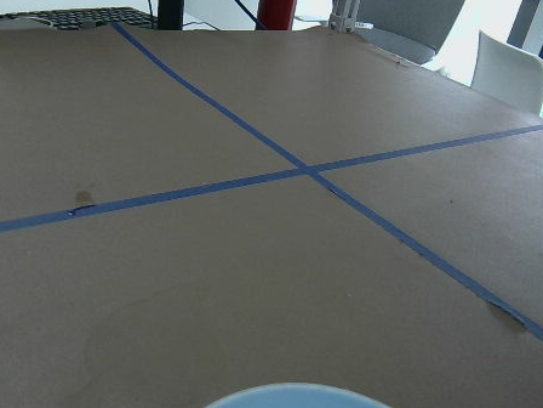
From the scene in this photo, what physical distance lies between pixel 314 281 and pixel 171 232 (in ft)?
0.306

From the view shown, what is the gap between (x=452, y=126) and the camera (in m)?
0.627

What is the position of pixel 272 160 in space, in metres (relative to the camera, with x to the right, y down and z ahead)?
(0.000, -0.035, 0.463)

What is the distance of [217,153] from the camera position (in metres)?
0.459

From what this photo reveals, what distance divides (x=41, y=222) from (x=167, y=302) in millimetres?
102

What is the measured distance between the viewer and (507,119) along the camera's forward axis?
27.02 inches

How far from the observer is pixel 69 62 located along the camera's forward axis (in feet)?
1.953

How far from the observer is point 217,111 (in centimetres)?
54.4

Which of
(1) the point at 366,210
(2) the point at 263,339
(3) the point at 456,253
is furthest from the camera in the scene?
(1) the point at 366,210

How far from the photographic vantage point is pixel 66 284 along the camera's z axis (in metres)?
0.285

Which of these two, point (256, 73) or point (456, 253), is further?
point (256, 73)

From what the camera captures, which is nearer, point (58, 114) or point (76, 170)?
point (76, 170)

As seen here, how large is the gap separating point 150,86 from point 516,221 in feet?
1.206

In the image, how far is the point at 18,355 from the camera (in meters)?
0.240

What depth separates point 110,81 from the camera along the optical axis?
564 millimetres

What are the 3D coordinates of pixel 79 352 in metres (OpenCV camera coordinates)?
(-0.086, 0.066, 0.246)

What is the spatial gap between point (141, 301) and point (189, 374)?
54mm

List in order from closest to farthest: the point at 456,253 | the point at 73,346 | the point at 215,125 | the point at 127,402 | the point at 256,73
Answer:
the point at 127,402 → the point at 73,346 → the point at 456,253 → the point at 215,125 → the point at 256,73

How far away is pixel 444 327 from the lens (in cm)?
30.8

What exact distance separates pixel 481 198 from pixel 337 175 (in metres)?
0.123

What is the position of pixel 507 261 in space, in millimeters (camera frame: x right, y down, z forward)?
(162, 40, 384)

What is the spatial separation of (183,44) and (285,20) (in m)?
0.287

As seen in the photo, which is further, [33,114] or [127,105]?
[127,105]
